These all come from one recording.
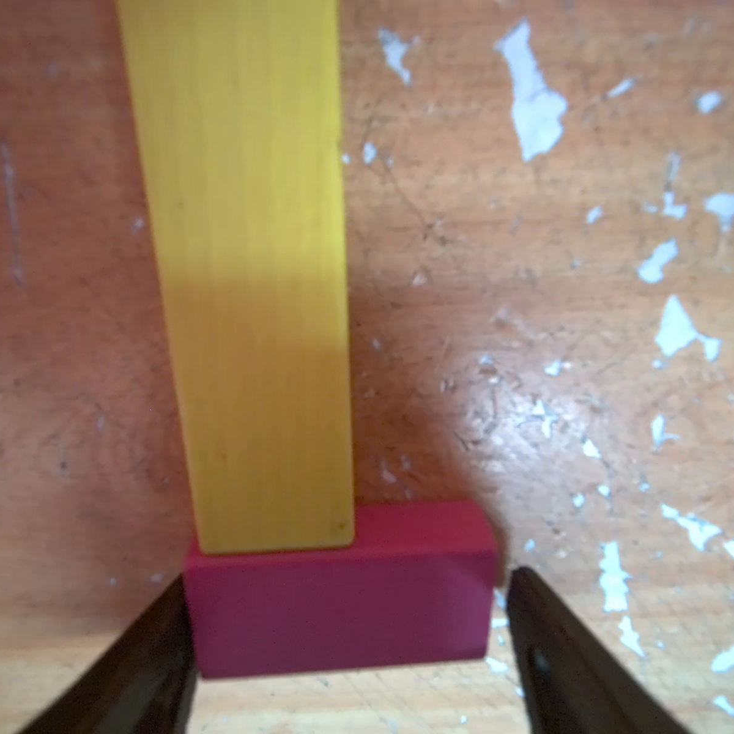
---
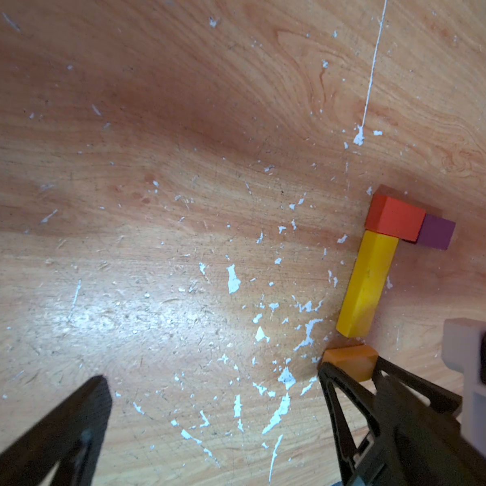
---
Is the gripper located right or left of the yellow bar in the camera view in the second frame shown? left
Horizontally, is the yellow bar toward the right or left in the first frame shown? left
